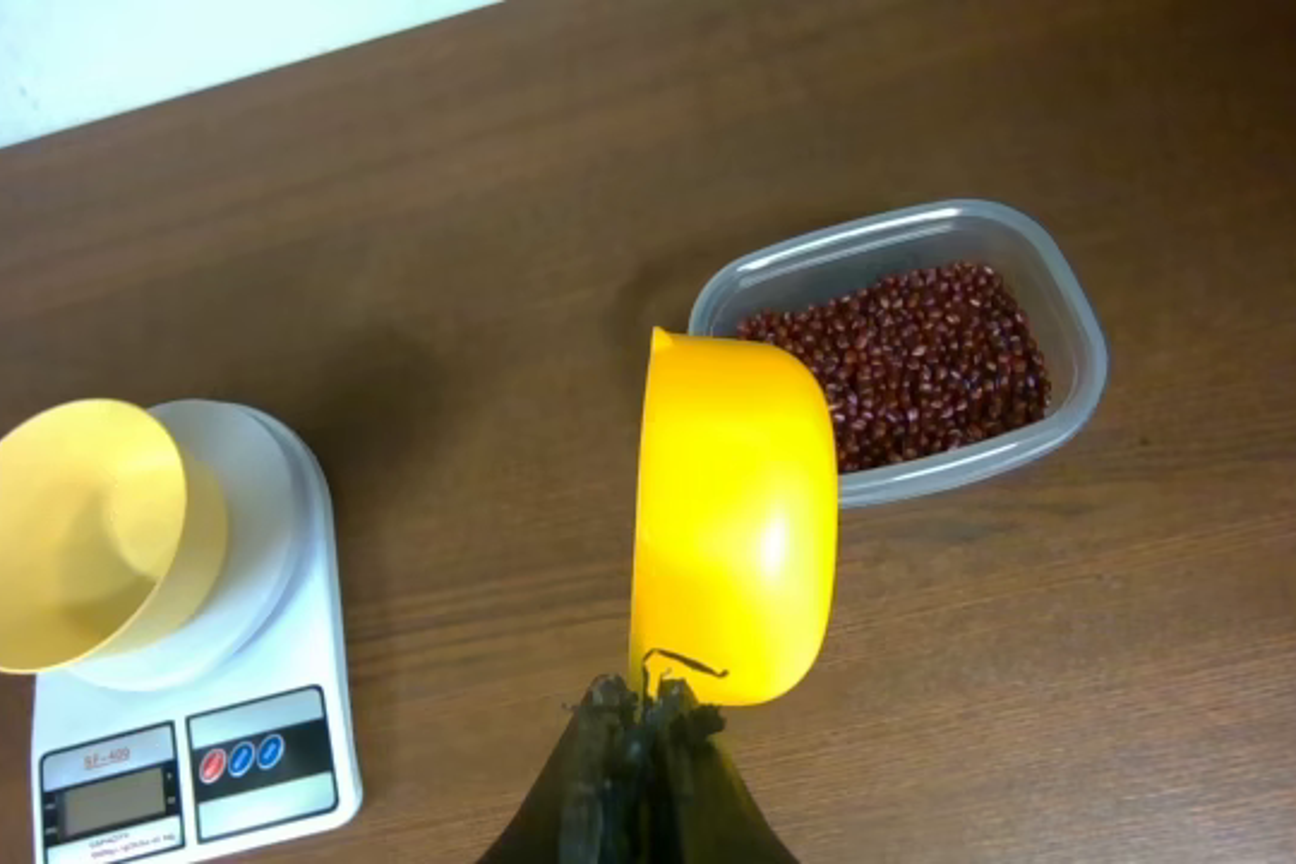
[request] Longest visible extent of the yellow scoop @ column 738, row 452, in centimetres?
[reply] 5.0 centimetres
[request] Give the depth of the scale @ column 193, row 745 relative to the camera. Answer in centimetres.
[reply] 35.5 centimetres
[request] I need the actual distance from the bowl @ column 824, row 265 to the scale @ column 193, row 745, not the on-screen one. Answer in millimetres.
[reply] 362 millimetres
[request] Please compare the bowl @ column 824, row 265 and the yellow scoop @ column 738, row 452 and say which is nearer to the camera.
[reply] the yellow scoop
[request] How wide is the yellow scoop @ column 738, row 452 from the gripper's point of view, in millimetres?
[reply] 26 millimetres
